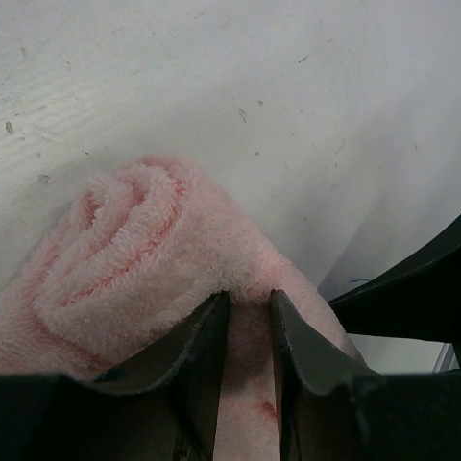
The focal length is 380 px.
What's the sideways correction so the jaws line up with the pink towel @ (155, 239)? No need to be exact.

It comes to 0.03 m left.

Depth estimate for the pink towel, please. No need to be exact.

Roughly 0.12 m.

